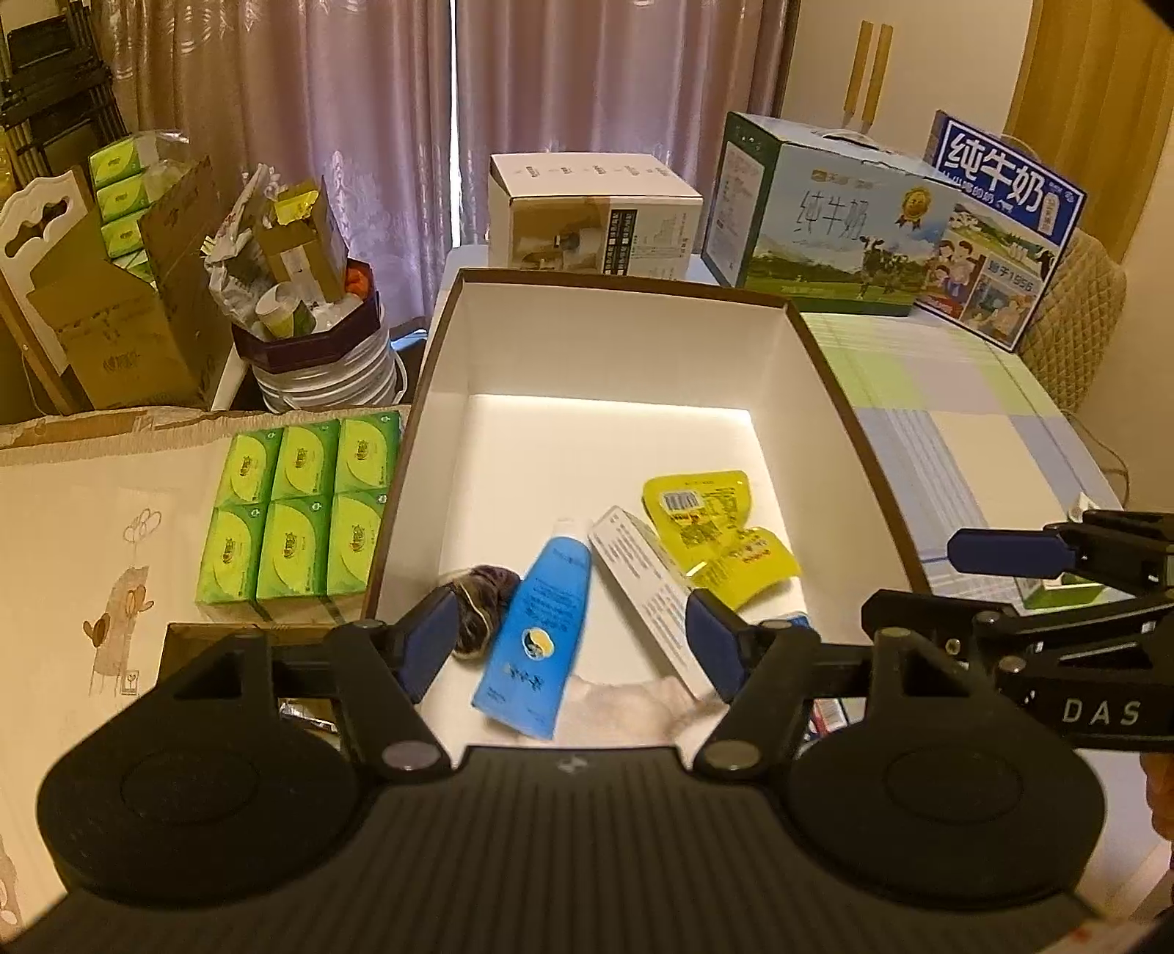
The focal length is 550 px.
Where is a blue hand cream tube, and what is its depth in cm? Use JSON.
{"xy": [532, 657], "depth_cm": 26.1}
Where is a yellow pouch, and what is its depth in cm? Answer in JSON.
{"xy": [698, 514], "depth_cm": 34.7}
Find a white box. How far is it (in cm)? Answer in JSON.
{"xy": [560, 392], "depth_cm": 42.1}
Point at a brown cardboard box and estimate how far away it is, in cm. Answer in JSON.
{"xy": [136, 343], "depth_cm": 67.3}
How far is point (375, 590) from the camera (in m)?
0.19
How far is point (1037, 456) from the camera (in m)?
0.44
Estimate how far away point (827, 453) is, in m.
0.30
